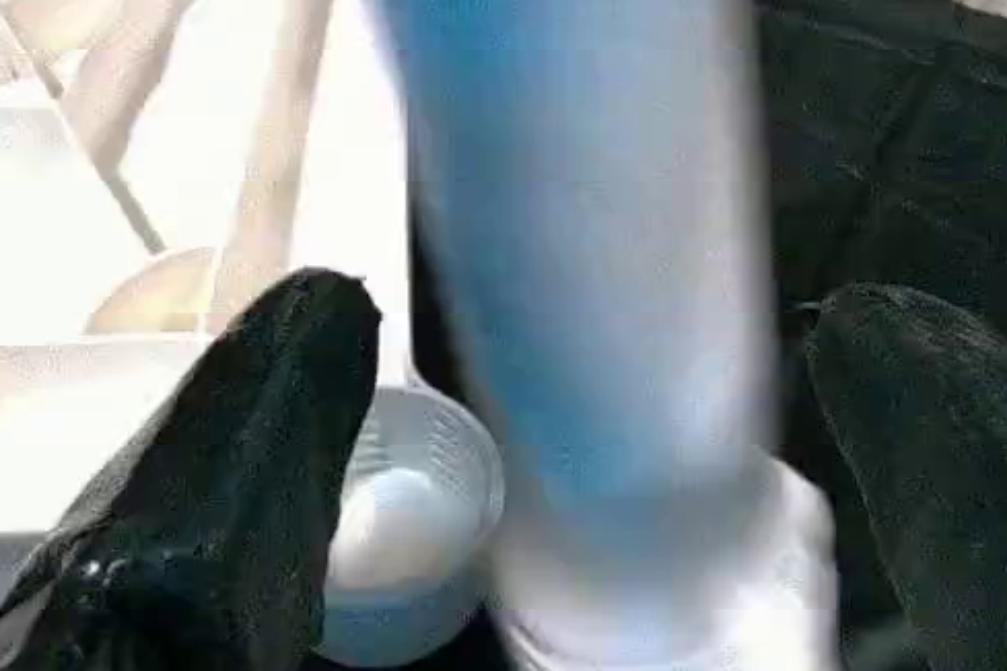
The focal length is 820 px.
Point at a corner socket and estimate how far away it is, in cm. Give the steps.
Pixel: (398, 525)
Edge pixels: (386, 668), (443, 398)
Span in the image = √((443 − 386)² + (668 − 398)²) = 276 px
Real span ≈ 5.9 cm
Depth = focal length × real span ÷ span in the image = 820 × 5.9 ÷ 276 = 17.5 cm
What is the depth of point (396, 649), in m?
0.17
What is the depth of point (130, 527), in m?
0.06
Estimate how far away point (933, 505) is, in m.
0.08
